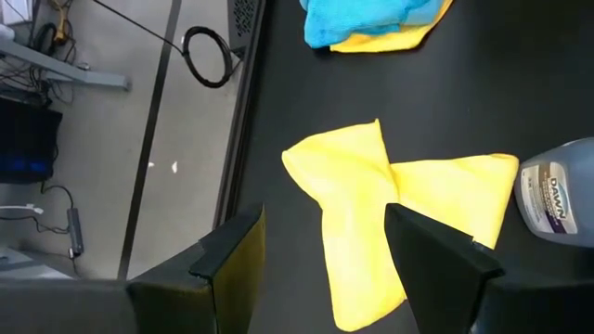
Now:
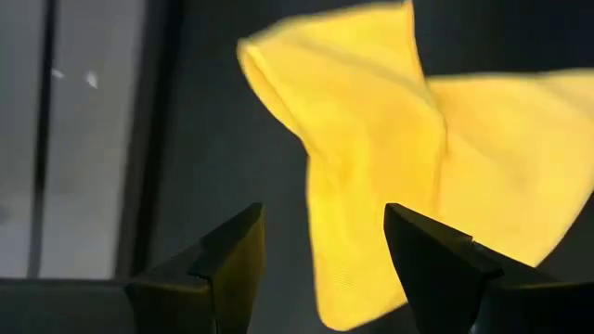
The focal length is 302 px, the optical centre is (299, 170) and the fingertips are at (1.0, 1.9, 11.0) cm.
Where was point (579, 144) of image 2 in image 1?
[480, 197]
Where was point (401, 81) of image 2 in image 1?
[371, 165]
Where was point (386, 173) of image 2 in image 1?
[364, 218]
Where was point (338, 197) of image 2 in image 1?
[338, 233]
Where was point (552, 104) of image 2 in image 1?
[461, 174]
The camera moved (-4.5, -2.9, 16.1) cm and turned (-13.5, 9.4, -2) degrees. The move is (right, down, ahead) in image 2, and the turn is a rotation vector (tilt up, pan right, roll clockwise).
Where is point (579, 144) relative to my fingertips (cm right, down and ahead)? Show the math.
Match in image 1: (480, 197)
Lens distortion: small
Corrected for the turn = (480, 197) rotated by (13.5, -9.4, 2) degrees = (419, 131)
Parallax in x = 419 - 579 = -160 px
Pixels from centre = 419 - 299 = 120 px
Depth = (focal length * move right - pixels from centre * move ahead) / parallax = (302 * (-4.5) - 120 * 16.1) / (-160) = (-1359 - 1932) / (-160) = -3291 / (-160) = 20.6 cm
Right of the camera ~ 19.4 cm
Down from the camera ~ -1.8 cm
Offset = (right, down, depth) - fingertips = (19.4, -1.8, 20.6) - (1.0, 1.9, 11.0) = (18.4, -3.7, 9.6) cm
Between the fingers? no
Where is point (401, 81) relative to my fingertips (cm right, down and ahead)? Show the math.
Match in image 1: (371, 165)
Lens distortion: small
Corrected for the turn = (371, 165) rotated by (13.5, -9.4, 2) degrees = (323, 95)
Parallax in x = 323 - 401 = -78 px
Pixels from centre = 323 - 299 = 24 px
Depth = (focal length * move right - pixels from centre * move ahead) / parallax = (302 * (-4.5) - 24 * 16.1) / (-78) = (-1359 - 386.4) / (-78) = -1745.4 / (-78) = 22.4 cm
Right of the camera = (x - centre x) * depth / focal length = (401 - 299) * 22.4 / 302 = 7.6 cm
Down from the camera = (y - centre y) * depth / focal length = (81 - 170) * 22.4 / 302 = -6.6 cm
Offset = (right, down, depth) - fingertips = (7.6, -6.6, 22.4) - (1.0, 1.9, 11.0) = (6.6, -8.5, 11.4) cm
Between the fingers? no
